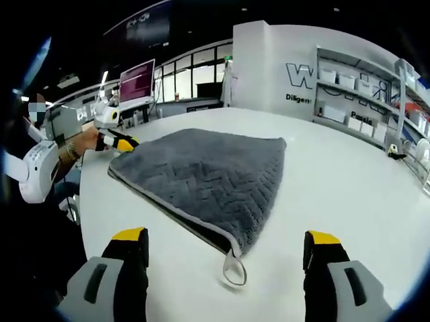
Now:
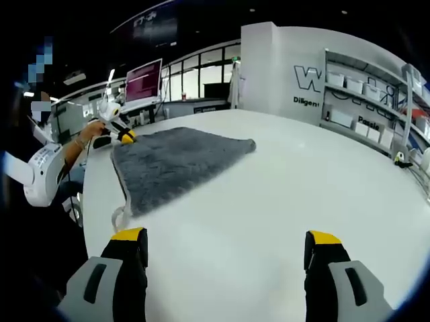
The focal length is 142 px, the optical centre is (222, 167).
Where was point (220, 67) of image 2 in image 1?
[212, 67]
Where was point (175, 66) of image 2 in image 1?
[168, 67]
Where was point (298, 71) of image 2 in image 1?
[290, 68]
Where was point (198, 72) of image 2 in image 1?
[191, 72]
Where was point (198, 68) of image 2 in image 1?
[191, 68]
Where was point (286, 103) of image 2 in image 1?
[279, 101]
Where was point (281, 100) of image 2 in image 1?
[274, 97]
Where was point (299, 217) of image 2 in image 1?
[289, 201]
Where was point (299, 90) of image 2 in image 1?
[291, 87]
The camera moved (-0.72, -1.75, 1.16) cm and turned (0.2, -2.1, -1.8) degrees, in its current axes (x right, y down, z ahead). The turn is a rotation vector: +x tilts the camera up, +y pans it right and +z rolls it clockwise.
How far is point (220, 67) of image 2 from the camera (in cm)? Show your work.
In image 1: (212, 67)
Lens distortion: too large to triangulate
Depth by eye ≈ 342.9 cm
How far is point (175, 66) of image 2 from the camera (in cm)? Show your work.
In image 1: (168, 67)
Lens distortion: too large to triangulate
Depth by eye ≈ 449.9 cm
